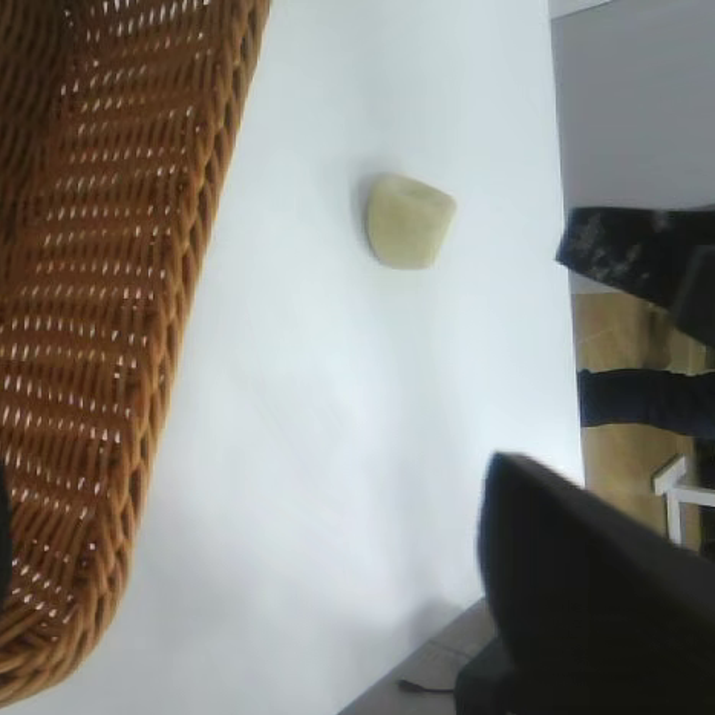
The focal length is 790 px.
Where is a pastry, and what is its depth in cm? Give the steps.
Pixel: (409, 222)
Edge pixels: (386, 264), (421, 182)
Size in pixels = √((421 - 386)² + (264 - 182)²) = 89 px
True size ≈ 5.4 cm
Depth = focal length × true size / size in pixels = 790 × 5.4 / 89 = 47.9 cm
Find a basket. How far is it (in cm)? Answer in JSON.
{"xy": [124, 385], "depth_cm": 24.9}
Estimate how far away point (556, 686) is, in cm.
10.2
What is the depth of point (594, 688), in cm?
9.1
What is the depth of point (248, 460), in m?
0.415
